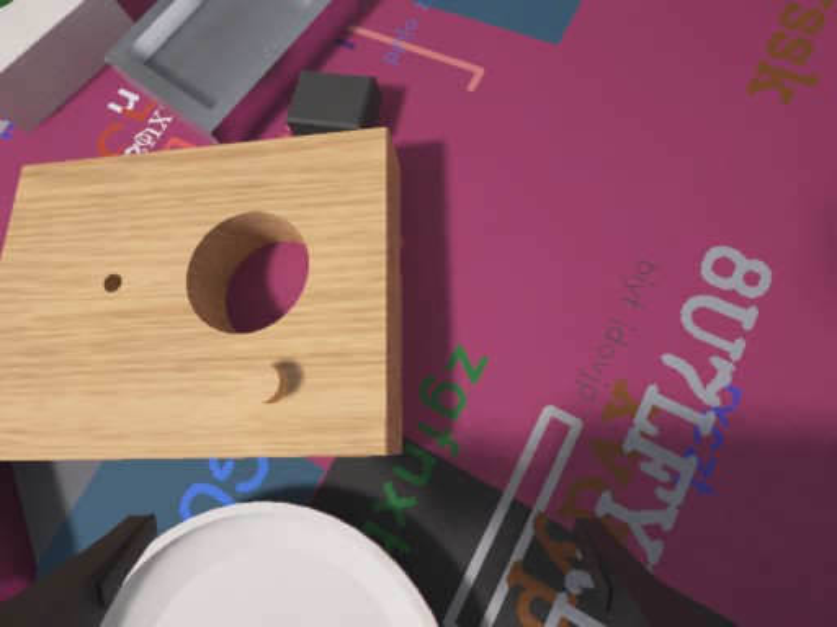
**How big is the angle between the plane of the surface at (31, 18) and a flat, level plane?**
~0°

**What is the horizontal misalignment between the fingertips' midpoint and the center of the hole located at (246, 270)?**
~96 mm

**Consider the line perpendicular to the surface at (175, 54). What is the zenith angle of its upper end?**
~0°

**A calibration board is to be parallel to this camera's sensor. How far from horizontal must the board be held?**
~17°

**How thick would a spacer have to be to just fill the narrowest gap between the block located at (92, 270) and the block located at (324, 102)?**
~9 mm

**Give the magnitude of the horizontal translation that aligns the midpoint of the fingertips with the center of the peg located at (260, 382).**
~56 mm

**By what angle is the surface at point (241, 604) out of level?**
~0°

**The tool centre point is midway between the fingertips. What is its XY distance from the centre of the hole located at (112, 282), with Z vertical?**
~132 mm

